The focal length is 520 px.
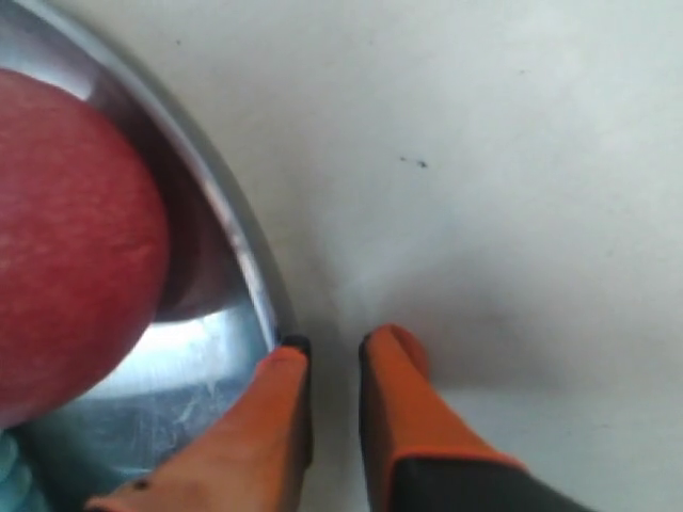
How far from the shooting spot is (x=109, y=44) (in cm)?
14.4

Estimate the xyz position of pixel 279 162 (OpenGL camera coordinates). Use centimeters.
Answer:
(-1.6, 1.8, -13.6)

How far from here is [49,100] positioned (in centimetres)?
11.2

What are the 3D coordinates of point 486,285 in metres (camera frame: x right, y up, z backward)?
(0.035, -0.012, -0.125)

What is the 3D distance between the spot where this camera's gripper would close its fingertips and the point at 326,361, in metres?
0.02

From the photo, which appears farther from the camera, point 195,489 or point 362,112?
point 362,112

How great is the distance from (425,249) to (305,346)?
0.130ft

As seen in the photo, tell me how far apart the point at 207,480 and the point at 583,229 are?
0.09 m

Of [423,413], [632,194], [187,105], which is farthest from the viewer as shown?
[187,105]

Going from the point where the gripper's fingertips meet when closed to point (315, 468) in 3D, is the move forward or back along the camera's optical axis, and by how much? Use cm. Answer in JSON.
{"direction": "forward", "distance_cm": 2.8}

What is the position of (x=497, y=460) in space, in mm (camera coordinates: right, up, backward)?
(21, -30, -71)

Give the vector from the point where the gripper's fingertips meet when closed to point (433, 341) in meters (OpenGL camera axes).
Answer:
(0.024, 0.005, -0.011)

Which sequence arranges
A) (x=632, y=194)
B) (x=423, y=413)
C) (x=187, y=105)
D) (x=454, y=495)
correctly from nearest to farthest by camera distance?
1. (x=454, y=495)
2. (x=423, y=413)
3. (x=632, y=194)
4. (x=187, y=105)

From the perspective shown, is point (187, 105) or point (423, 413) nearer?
point (423, 413)

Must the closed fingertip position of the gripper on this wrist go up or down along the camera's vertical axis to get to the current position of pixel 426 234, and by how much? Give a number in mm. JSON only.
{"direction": "up", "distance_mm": 32}

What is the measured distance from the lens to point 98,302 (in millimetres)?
107

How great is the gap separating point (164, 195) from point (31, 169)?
4.3 centimetres

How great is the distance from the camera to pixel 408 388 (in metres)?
0.09

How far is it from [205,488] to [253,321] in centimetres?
7.8

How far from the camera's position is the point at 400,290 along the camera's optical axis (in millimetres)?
132

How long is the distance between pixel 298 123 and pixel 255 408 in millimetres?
74

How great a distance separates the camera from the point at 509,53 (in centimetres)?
11.5

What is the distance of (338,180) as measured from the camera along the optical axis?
132 mm

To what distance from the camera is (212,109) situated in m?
0.14

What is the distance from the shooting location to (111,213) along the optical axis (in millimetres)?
111
